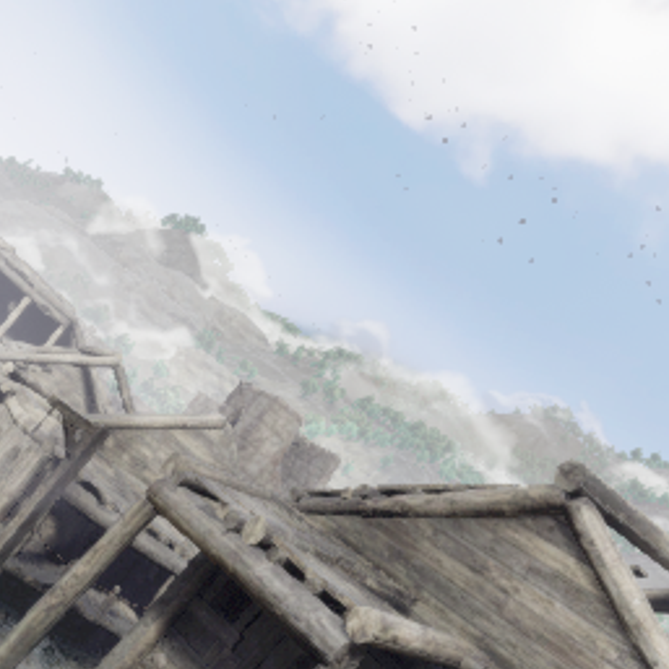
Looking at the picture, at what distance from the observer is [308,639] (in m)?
10.2

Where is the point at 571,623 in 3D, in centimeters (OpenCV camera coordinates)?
(286, 371, 1127)

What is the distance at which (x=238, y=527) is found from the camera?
38.7 ft

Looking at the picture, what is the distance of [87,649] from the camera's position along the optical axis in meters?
22.6

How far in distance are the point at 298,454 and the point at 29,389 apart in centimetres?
2506

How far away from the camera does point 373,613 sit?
1004 cm

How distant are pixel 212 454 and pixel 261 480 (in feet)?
57.6

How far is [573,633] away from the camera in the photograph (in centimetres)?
1120

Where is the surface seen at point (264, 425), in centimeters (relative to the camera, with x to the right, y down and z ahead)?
(-384, 466, 4182)

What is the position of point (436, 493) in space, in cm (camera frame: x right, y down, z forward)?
(142, 249, 1338)

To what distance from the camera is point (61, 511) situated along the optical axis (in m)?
21.9

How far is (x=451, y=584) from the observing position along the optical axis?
40.6ft

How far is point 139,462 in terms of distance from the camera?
928 inches

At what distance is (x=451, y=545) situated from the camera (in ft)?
41.5

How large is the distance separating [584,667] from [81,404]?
2952 centimetres
